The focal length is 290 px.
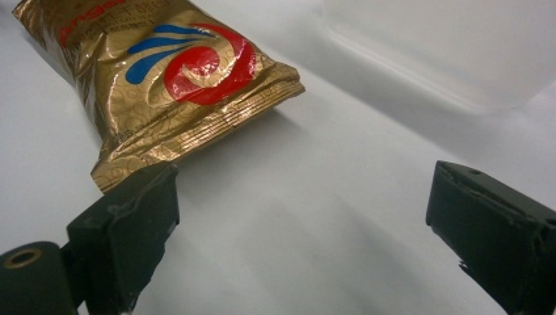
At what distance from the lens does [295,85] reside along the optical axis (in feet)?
0.43

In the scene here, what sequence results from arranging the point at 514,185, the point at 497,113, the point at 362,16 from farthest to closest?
the point at 362,16 → the point at 497,113 → the point at 514,185

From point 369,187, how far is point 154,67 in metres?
0.11

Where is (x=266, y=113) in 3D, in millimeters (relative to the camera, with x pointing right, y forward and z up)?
(-6, 165, 25)

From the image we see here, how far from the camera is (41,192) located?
139 mm

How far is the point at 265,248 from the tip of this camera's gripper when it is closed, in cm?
4.0

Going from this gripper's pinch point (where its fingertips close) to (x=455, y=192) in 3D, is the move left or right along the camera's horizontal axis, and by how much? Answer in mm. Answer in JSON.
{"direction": "right", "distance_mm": 39}

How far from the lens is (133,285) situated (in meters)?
0.07

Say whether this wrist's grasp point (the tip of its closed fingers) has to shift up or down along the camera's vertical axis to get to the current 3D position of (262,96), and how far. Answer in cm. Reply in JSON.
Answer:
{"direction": "up", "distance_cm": 3.3}

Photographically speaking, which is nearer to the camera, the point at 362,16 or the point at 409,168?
the point at 409,168

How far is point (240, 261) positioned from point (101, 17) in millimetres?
137

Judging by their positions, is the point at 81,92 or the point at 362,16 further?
the point at 362,16

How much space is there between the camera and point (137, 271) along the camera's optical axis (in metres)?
0.07

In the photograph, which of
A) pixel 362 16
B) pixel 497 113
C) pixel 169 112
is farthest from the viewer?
pixel 362 16

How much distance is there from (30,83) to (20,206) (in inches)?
3.41

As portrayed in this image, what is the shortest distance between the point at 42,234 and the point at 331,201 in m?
0.13

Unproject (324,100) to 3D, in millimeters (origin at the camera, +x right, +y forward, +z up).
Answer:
(28, 170, 34)

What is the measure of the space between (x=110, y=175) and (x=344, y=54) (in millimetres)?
156

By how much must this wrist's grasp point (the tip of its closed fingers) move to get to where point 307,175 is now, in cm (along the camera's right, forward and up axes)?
(0.6, 3.3, -0.3)

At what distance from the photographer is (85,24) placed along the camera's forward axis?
0.14 meters

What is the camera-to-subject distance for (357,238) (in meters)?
0.13

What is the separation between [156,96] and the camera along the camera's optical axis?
0.379 feet

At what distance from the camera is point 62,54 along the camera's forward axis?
150 millimetres

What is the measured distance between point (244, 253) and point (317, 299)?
36mm

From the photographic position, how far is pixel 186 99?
116 millimetres

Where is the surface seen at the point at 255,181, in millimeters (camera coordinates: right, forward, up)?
(-11, 143, -12)

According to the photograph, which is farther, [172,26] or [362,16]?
[362,16]
